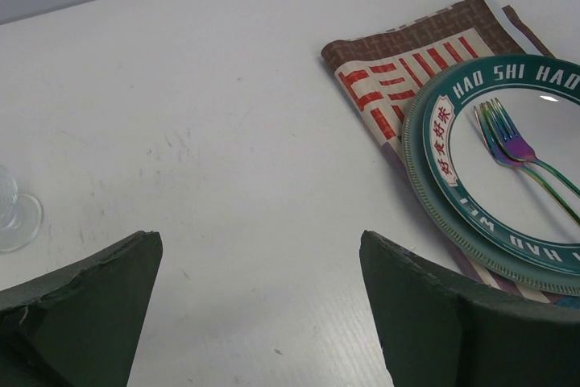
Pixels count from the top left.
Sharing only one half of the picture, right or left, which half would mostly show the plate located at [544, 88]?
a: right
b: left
a
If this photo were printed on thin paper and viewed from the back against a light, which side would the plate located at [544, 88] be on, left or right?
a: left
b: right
a
